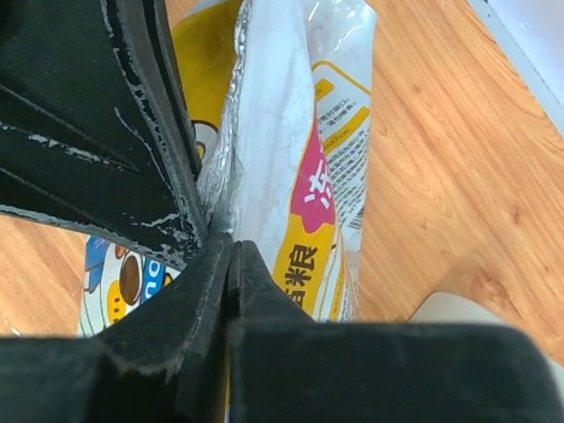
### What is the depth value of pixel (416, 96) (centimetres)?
I'd estimate 47.3 centimetres.

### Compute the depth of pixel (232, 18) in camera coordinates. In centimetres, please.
I'd say 19.4 centimetres.

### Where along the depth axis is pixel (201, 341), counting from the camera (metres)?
That's 0.080 metres.

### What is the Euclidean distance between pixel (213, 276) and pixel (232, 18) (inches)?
Just about 4.7 inches.

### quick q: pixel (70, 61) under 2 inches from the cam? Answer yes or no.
No.

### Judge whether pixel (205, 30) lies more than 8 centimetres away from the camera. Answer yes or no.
Yes.

